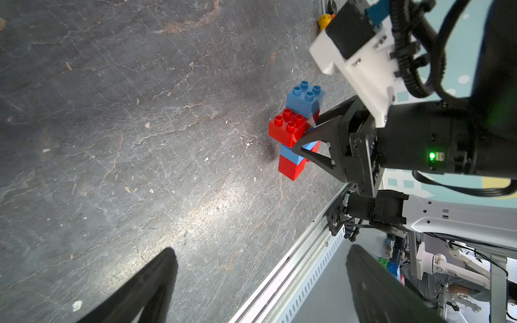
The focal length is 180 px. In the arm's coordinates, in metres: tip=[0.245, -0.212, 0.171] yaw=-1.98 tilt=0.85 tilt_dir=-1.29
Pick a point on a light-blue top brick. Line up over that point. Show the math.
Light-blue top brick: at (304, 98)
Going straight down, the gripper lands at: (172, 205)
Offset right in the picture ≈ 0.103 m
Offset up in the picture ≈ 0.114 m
Picture right, in the arm's axes = (cos(yaw), sin(yaw)) = (cos(-1.98), sin(-1.98)) = (-0.398, -0.917)
Picture up, in the arm's axes = (-sin(yaw), cos(yaw)) = (0.917, -0.398)
Move = offset right · picture right + offset up · picture up = 0.103 · (-0.398, -0.917) + 0.114 · (0.917, -0.398) = (0.064, -0.140) m
New position = tip + move = (0.245, -0.212) + (0.064, -0.140) = (0.309, -0.352) m
Length of the move = √(0.064² + (-0.140)²) = 0.154 m
Already lined up (within 0.02 m)? 0.154 ≥ 0.02, so no
